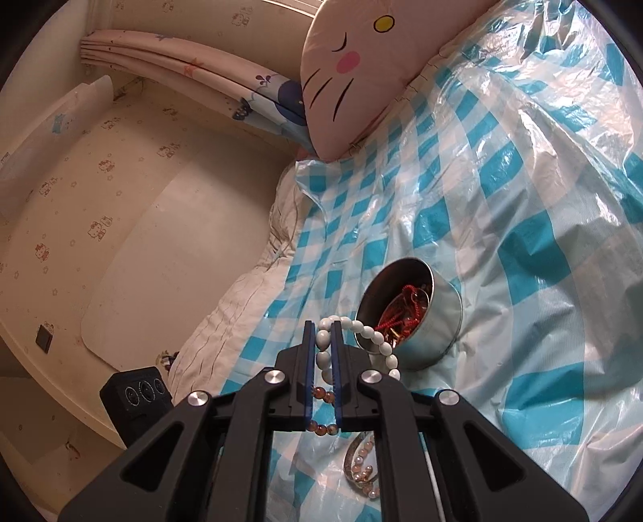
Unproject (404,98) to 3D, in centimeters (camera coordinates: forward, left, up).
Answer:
(60.1, -25.3, 52.9)

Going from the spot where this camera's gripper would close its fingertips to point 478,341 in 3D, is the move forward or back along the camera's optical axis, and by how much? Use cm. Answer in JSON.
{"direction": "forward", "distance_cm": 2.5}

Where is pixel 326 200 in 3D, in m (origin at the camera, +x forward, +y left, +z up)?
(0.750, -0.011, 0.214)

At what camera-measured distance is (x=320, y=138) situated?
835 millimetres

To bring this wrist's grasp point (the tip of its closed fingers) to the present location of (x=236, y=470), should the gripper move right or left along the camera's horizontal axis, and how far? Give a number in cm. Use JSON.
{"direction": "left", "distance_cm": 2.1}

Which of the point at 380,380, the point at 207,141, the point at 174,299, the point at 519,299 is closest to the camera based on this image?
the point at 380,380

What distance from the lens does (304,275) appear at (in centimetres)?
59.0

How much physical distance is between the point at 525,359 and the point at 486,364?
3.1 centimetres

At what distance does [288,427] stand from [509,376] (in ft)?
0.466

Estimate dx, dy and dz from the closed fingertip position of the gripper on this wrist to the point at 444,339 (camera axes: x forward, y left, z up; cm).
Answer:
(5.1, -9.9, -2.1)

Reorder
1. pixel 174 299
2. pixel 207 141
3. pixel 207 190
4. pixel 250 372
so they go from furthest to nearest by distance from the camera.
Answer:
pixel 207 141
pixel 207 190
pixel 174 299
pixel 250 372

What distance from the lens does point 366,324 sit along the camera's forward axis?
24.7 cm

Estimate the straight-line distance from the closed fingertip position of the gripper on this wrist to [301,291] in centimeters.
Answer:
42.0

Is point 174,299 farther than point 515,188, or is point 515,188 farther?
point 174,299

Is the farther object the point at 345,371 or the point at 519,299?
the point at 519,299

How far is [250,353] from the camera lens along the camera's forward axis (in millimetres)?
479

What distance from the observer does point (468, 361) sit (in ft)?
0.507

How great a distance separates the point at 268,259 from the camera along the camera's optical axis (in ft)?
2.939

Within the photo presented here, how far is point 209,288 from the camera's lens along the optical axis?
2.833 ft

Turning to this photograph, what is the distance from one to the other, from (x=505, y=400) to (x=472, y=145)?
288 millimetres

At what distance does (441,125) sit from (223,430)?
50.5cm

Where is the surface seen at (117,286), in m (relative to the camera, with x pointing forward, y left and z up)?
(0.680, 0.762, -0.065)

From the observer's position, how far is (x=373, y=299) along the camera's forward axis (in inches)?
10.17

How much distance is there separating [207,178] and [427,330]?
114.8 centimetres

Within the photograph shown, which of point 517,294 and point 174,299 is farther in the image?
point 174,299

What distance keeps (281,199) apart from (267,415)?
93.1 centimetres

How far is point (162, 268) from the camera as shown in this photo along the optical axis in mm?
799
